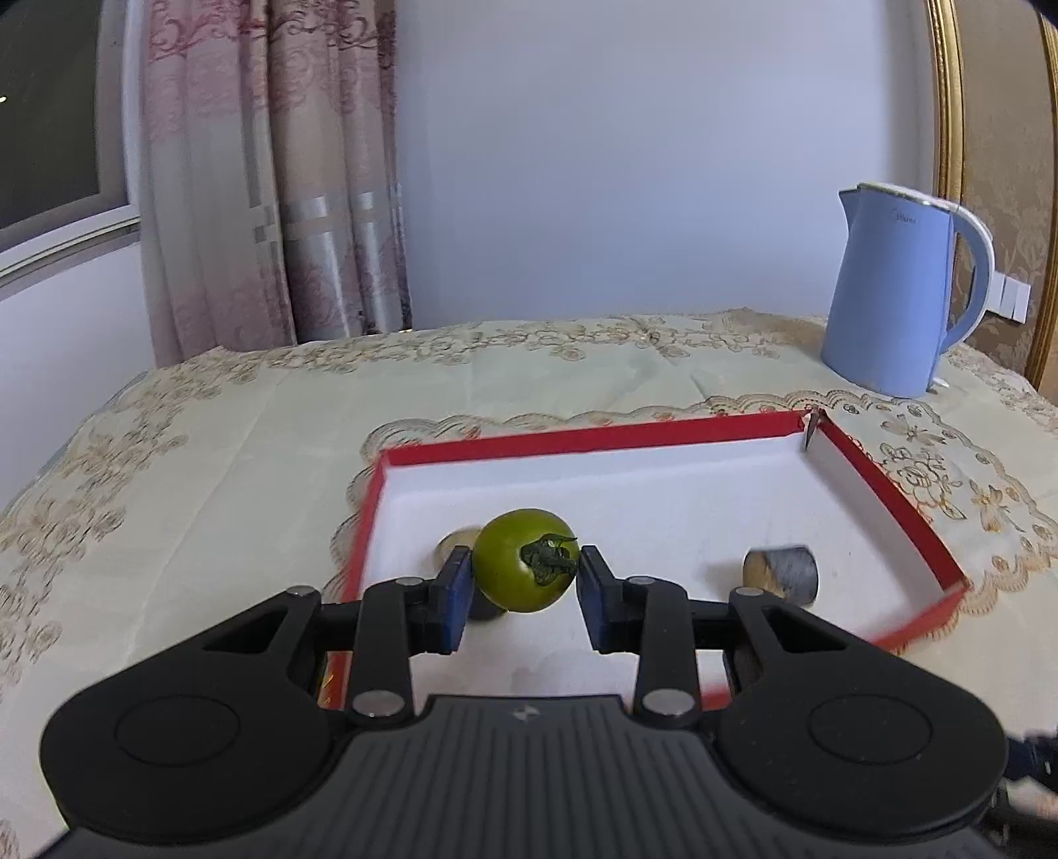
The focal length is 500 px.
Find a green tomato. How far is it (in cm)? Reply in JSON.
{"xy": [527, 553], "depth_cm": 13.7}
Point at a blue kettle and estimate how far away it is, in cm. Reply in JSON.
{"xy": [887, 338], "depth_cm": 42.6}
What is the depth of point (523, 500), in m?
0.31
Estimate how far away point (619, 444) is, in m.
0.32
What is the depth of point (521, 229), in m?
1.11
